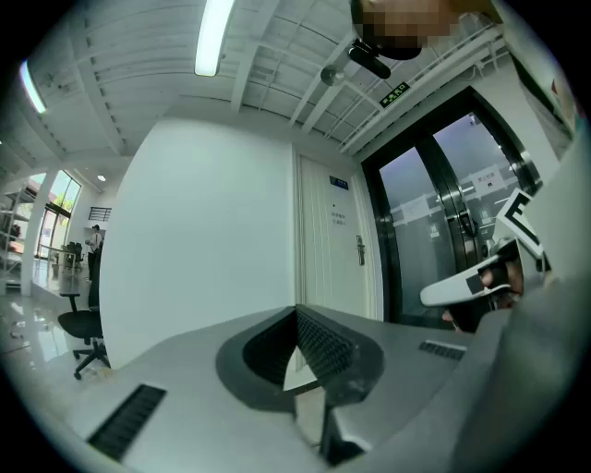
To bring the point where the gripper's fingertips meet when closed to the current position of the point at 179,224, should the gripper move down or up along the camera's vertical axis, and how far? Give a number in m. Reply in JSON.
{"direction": "up", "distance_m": 0.132}

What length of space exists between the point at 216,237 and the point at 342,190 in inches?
58.94

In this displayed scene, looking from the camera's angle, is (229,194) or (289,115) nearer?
(229,194)

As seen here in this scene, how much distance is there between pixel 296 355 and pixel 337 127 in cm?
266.8

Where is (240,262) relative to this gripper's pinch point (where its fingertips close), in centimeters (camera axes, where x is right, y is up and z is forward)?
(-39.6, -13.2, 82.0)

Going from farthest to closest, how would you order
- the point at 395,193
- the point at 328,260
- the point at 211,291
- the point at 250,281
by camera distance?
the point at 395,193 → the point at 328,260 → the point at 250,281 → the point at 211,291

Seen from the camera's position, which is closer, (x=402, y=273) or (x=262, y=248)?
(x=262, y=248)

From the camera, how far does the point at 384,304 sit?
152.6cm

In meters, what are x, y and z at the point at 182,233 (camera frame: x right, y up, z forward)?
(-0.761, 0.022, 0.783)

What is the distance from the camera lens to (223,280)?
0.850 metres

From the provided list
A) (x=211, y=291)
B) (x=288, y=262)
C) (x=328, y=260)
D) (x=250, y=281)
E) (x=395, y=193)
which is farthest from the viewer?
(x=395, y=193)

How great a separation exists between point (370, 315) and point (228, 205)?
1888mm

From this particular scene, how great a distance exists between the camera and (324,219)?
1.418 metres

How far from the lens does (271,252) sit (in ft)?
3.459

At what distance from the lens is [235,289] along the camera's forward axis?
2.866 ft

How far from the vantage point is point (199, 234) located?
837mm

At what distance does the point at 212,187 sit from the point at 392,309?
2.422 metres

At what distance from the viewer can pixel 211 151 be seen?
38.81 inches

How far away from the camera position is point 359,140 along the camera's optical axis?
5.704ft

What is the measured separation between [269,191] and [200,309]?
102.8cm

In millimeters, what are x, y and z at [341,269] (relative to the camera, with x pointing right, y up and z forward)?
(469, -339, 1377)

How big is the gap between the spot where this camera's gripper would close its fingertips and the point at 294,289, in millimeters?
995

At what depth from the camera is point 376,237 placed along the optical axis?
1735 millimetres

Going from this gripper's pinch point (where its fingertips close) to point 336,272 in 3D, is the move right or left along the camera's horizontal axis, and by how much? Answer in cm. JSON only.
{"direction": "right", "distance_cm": 40.1}

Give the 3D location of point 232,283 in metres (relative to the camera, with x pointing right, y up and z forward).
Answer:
(-0.431, -0.318, 0.872)

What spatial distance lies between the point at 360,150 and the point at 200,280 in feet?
9.163

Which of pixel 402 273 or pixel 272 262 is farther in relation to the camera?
pixel 402 273
